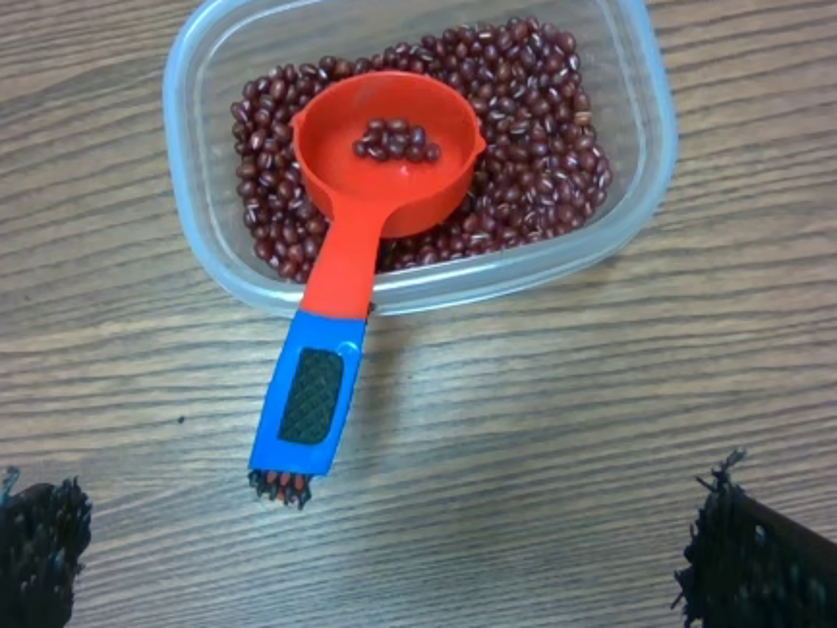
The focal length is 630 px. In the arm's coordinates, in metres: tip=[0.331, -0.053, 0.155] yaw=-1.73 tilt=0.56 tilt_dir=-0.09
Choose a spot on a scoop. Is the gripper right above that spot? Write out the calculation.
Scoop: at (298, 439)
Spot straight below the gripper: (412, 427)
Gap right in the picture ~ -0.028 m
Gap up in the picture ~ 0.004 m
Picture right, in the arm's axes = (cos(yaw), sin(yaw)) = (cos(-1.73), sin(-1.73)) = (-0.159, -0.987)
Picture up, in the arm's axes = (-sin(yaw), cos(yaw)) = (0.987, -0.159)
Move = gap right * picture right + gap up * picture up = -0.028 * (-0.159, -0.987) + 0.004 * (0.987, -0.159) = (0.008, 0.027) m
Target = tip + move = (0.331, -0.053) + (0.008, 0.027) = (0.339, -0.026) m
Length of the move = sqrt(0.008**2 + 0.027**2) = 0.028 m
Lined up (within 0.02 m)? 0.028 >= 0.02, so no
